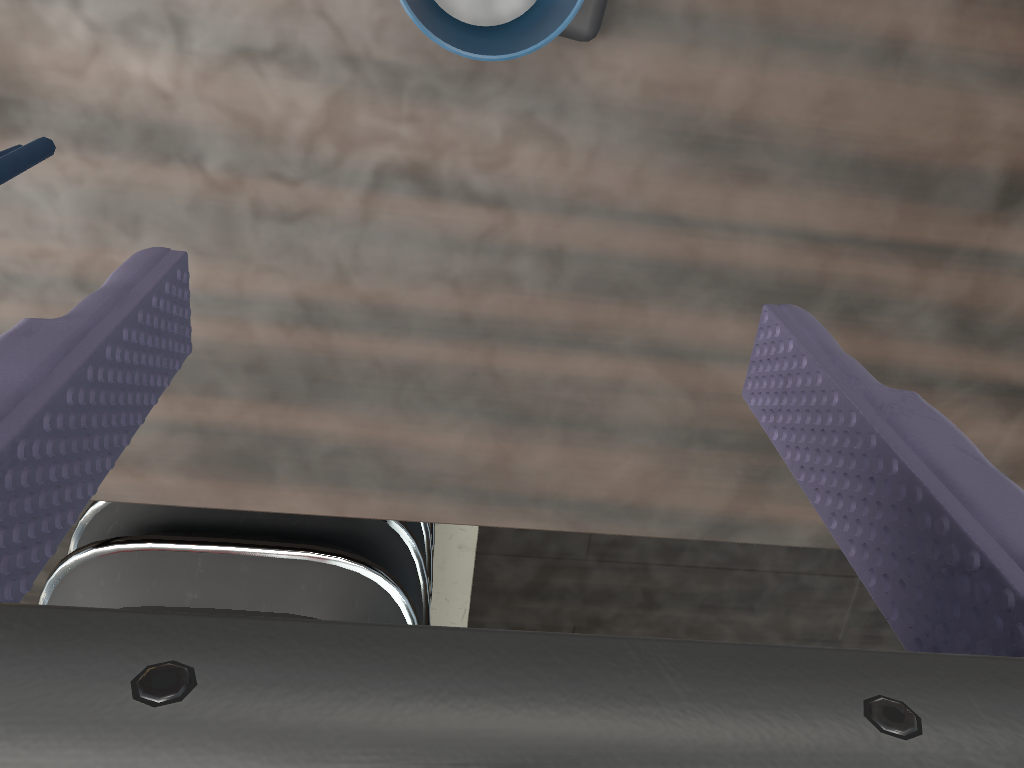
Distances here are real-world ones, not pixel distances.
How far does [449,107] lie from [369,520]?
19.24 inches

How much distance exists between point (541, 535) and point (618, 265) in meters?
1.027

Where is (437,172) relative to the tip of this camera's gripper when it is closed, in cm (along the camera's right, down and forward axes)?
(-3.4, -10.3, 29.1)

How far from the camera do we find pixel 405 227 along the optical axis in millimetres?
511

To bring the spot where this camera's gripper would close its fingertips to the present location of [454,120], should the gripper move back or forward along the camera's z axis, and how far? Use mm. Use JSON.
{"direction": "forward", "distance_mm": 280}

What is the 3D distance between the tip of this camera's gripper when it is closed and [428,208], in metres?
0.313

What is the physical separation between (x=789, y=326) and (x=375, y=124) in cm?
34.4

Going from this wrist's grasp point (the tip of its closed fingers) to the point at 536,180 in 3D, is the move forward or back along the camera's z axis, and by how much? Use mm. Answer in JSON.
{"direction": "forward", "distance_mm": 296}

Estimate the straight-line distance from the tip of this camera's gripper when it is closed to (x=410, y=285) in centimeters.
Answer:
32.5

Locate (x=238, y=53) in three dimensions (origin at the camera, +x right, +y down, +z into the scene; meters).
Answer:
(-0.141, -0.171, 0.468)

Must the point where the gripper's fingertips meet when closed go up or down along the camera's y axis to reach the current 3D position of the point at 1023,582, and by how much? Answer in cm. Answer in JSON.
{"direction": "down", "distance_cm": 3.9}

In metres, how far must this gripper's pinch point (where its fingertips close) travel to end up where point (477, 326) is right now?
0.331

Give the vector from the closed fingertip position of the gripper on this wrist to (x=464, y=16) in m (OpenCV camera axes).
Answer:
(-0.015, -0.160, 0.217)

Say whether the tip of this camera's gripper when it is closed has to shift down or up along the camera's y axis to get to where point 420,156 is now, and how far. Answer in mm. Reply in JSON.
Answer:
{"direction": "up", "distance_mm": 111}

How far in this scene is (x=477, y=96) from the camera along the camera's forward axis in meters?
0.483

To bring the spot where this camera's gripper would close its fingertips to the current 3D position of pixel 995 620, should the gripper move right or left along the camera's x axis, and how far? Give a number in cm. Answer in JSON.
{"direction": "right", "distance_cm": 7.0}

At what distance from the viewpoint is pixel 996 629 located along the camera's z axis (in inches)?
4.57

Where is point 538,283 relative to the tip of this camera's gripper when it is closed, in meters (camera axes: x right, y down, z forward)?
(0.023, -0.046, 0.321)

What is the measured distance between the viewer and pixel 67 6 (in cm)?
45.4

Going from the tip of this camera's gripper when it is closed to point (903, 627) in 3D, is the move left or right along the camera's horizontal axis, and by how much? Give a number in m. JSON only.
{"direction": "right", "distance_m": 0.068}
